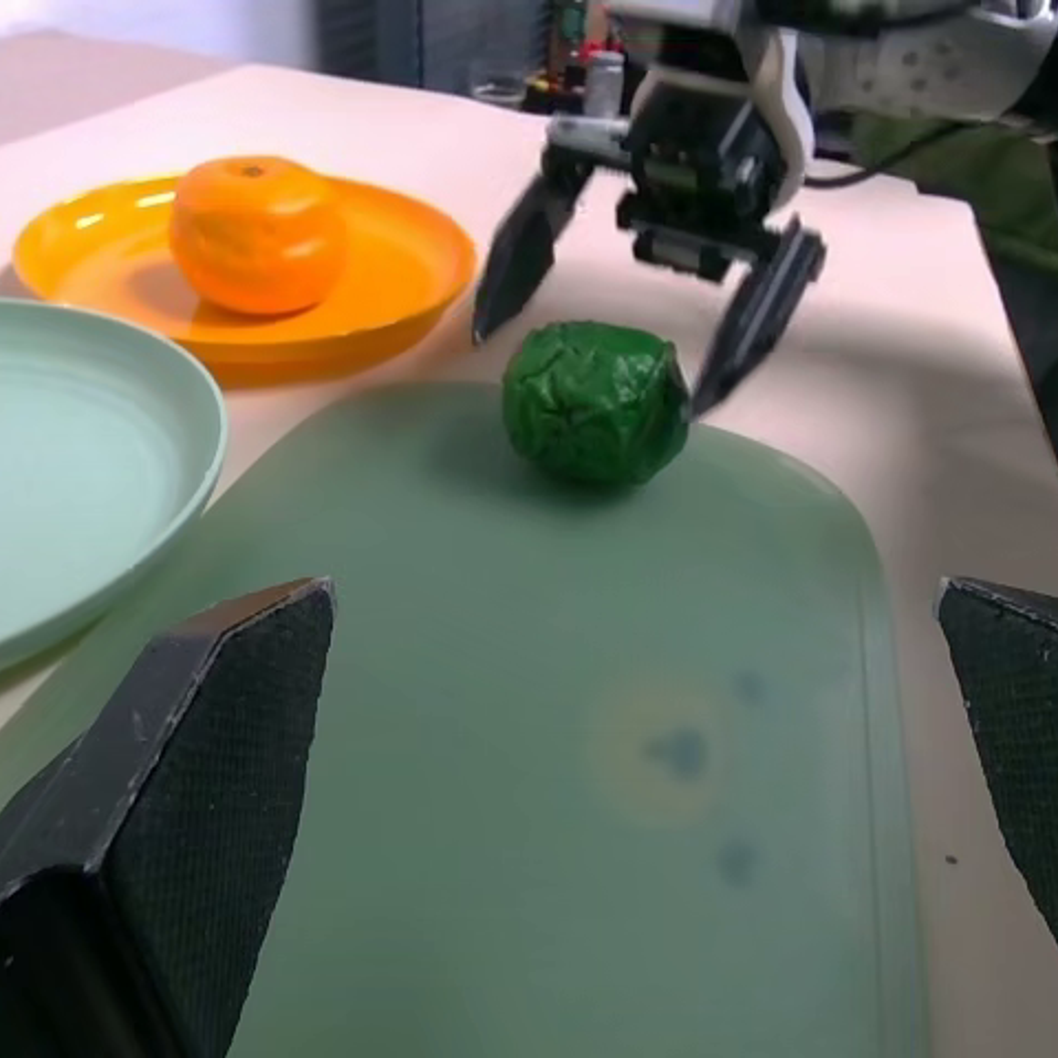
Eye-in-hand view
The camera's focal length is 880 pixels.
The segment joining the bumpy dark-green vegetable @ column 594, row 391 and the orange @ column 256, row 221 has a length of 18 centimeters.
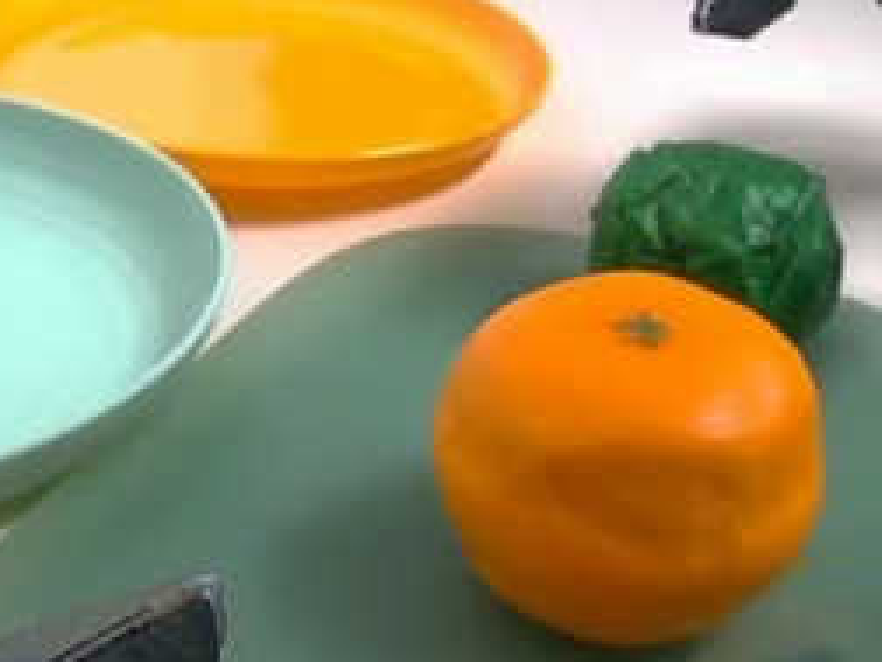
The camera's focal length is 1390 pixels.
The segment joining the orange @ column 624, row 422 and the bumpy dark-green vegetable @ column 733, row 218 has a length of 11 centimeters.
